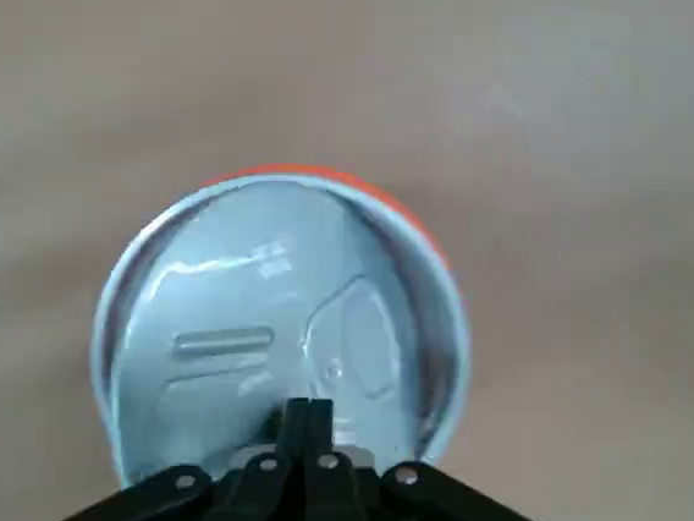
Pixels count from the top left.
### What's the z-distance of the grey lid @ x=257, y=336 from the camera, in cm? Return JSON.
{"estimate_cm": 16.8}

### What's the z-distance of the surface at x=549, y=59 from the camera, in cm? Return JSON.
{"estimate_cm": 39.7}

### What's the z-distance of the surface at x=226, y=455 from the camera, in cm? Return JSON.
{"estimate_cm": 16.1}

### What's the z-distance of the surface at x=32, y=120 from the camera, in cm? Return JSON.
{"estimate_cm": 39.3}

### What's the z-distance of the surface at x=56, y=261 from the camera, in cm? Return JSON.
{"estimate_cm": 40.3}

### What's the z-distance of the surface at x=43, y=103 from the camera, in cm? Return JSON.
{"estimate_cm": 39.2}

